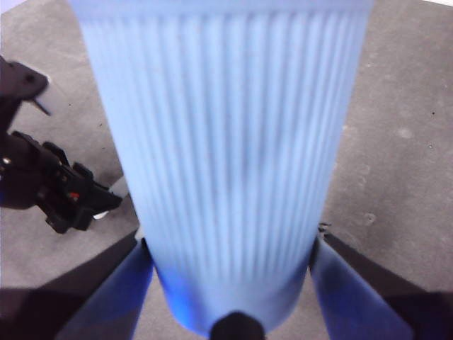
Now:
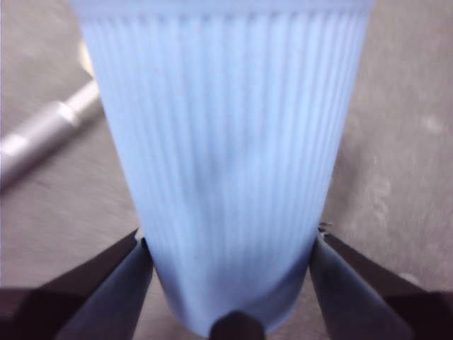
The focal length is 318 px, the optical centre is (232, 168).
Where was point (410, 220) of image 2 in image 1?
[377, 187]
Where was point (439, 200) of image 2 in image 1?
[398, 177]
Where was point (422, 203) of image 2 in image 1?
[387, 178]
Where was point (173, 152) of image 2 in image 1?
moved
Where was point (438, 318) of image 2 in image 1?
on the gripper
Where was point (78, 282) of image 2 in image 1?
on the gripper
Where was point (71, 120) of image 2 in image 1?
hidden
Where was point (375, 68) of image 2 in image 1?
[374, 93]
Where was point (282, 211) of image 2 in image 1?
moved
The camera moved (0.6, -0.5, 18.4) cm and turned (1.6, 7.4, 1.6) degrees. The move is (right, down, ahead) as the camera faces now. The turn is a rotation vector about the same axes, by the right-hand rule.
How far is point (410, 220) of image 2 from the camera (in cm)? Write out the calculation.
Same point in image 1: (377, 187)
Lens distortion: small
Without the rotation = (377, 187) rotated by (-1.6, -7.4, -1.6) degrees = (331, 191)
Shift in x = 331 - 410 = -79 px
Pixels from centre = 331 - 232 = 99 px
Depth = (focal length * move right - pixels from centre * move ahead) / shift = (318 * 0.6 - 99 * 18.4) / (-79) = (190.8 - 1821.6) / (-79) = -1630.8 / (-79) = 20.6 cm
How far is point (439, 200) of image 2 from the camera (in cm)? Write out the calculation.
Same point in image 1: (398, 177)
Lens distortion: small
Without the rotation = (398, 177) rotated by (-1.6, -7.4, -1.6) degrees = (349, 181)
Shift in x = 349 - 439 = -90 px
Pixels from centre = 349 - 232 = 117 px
Depth = (focal length * move right - pixels from centre * move ahead) / shift = (318 * 0.6 - 117 * 18.4) / (-90) = (190.8 - 2152.8) / (-90) = -1962 / (-90) = 21.8 cm
